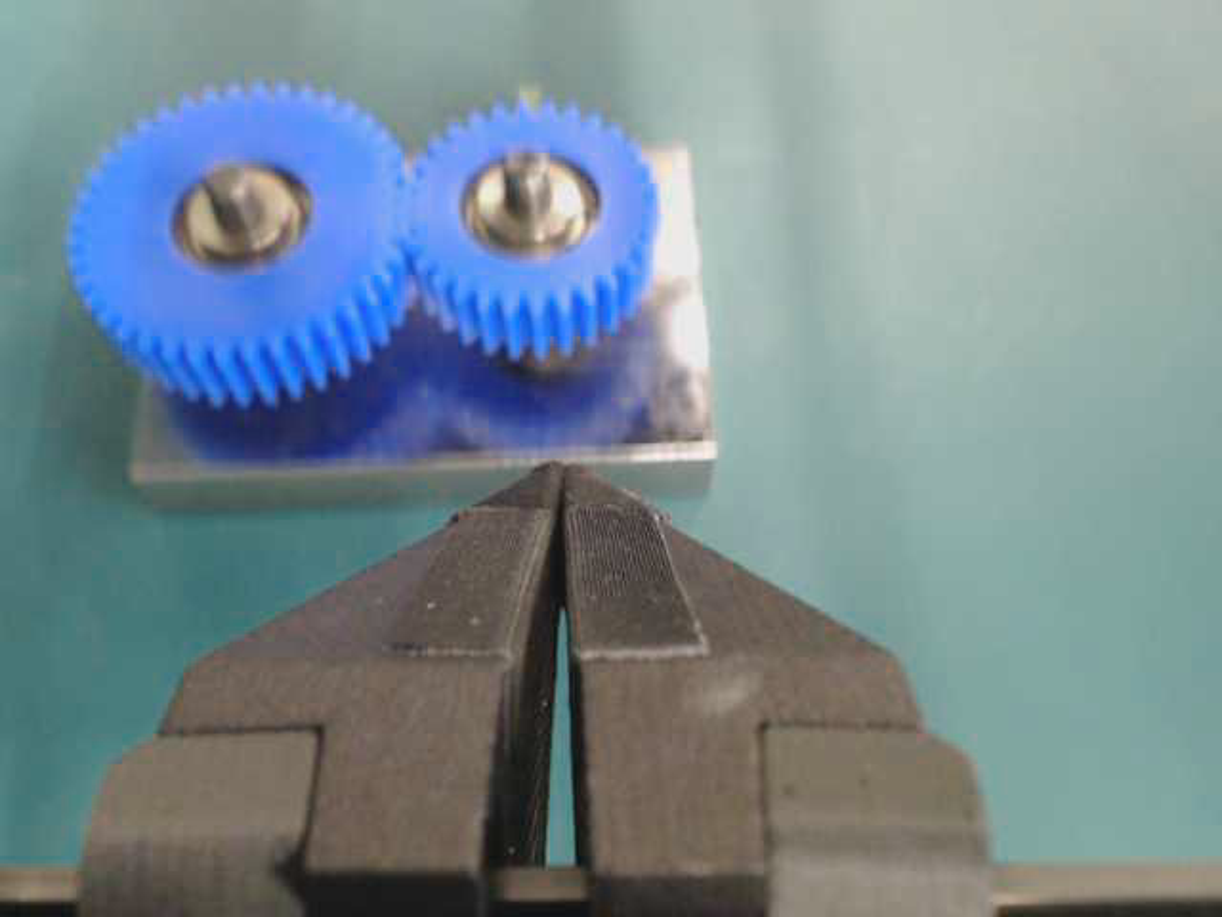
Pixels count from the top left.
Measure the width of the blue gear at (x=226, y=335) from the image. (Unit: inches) ~3.2in
